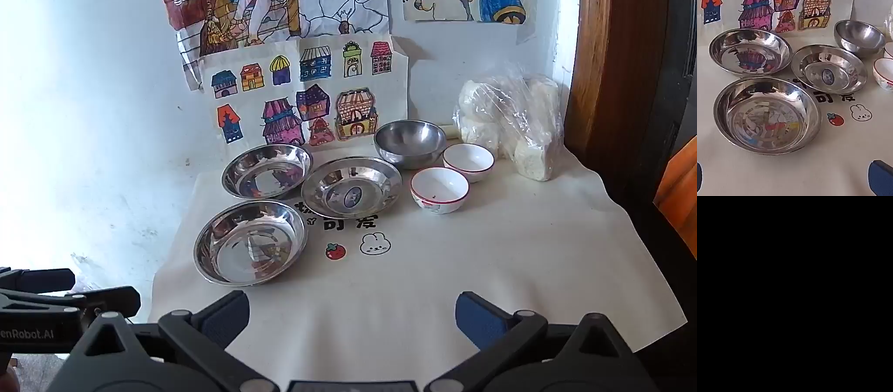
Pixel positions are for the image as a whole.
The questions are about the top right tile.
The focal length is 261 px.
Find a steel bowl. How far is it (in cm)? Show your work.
Position in the image: (858, 36)
Opposite edges: (834, 27), (883, 48)
Apparent size = sqrt((883 - 834)**2 + (48 - 27)**2) = 53 px
Actual size ~ 12.0 cm
Distance from the camera = focal length * actual size / apparent size = 261 * 12.0 / 53 = 59.1 cm
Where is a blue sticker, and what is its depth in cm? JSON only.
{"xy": [829, 79], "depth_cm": 51.0}
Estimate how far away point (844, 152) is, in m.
0.38
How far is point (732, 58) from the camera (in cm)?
50.2
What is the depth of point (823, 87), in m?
0.49
